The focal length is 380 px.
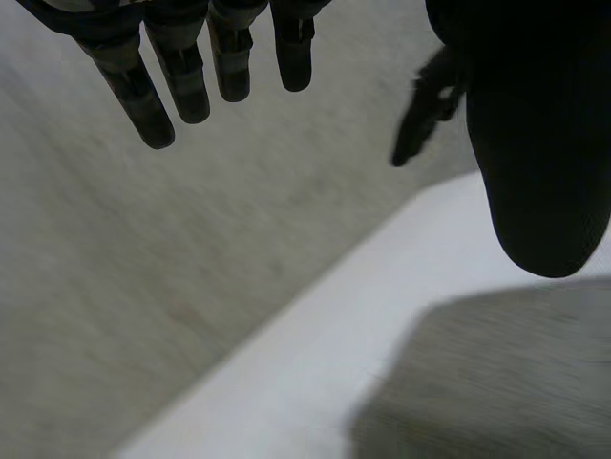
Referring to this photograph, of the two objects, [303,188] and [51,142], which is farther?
[303,188]

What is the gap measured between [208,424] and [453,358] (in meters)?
0.32

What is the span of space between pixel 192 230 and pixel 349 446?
1.520ft

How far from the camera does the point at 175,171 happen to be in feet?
2.15

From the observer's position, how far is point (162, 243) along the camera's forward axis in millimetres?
631

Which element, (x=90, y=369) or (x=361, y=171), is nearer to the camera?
(x=90, y=369)

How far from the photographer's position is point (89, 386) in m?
0.56

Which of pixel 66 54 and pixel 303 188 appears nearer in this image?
pixel 66 54

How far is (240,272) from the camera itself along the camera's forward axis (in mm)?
685

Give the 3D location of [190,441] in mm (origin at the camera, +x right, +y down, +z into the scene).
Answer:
(-142, 256, 456)

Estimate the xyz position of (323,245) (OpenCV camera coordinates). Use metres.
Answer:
(0.034, 0.026, 0.774)

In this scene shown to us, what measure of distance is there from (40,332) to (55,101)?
353mm

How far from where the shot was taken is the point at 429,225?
2.135 ft

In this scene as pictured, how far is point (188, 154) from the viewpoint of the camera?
2.195 ft

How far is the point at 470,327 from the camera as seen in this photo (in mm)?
338

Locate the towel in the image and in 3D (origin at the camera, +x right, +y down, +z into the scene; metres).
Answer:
(496, 382), at (0.137, 0.108, 0.268)

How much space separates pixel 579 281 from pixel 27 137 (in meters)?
0.72

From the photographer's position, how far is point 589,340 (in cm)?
25.5
